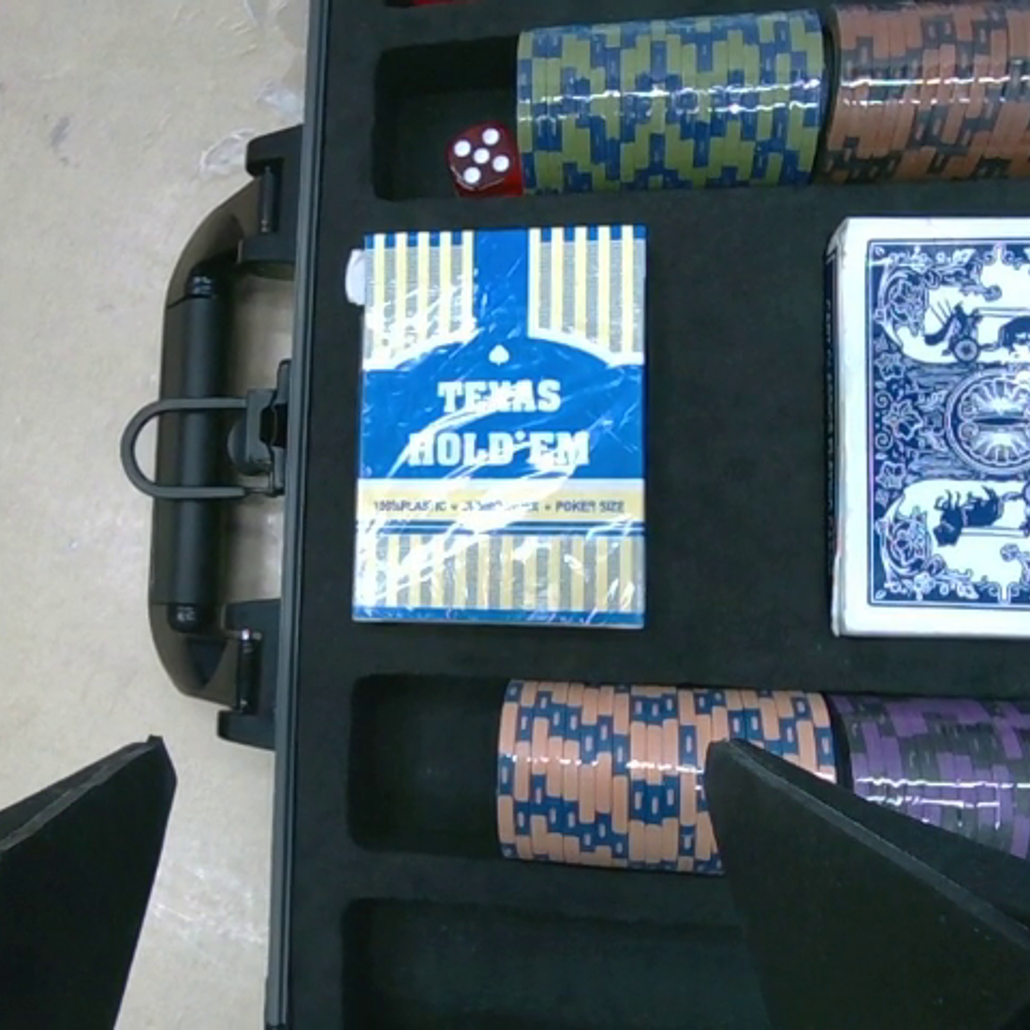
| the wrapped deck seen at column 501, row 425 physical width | 6.5 cm |
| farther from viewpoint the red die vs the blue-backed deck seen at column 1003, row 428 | the red die |
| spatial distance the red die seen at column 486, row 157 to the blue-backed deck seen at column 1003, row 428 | 13.4 cm |
